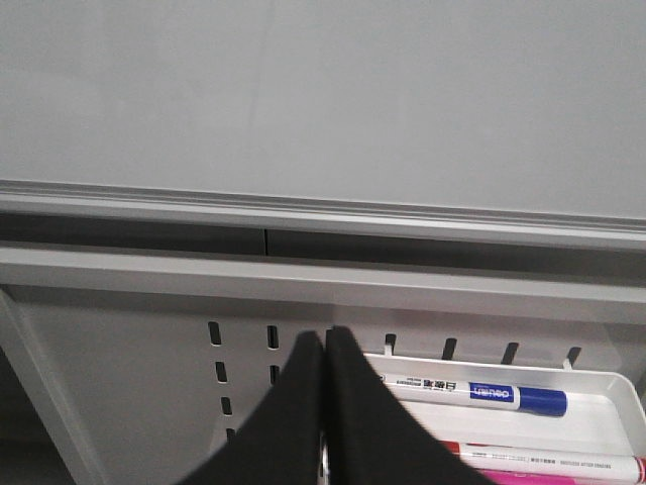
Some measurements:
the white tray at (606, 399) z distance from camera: 11.9 in
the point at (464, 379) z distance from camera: 11.9 in
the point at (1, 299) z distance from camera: 12.3 in
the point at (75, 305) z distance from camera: 12.6 in
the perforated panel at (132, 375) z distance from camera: 14.3 in
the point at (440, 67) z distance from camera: 9.0 in
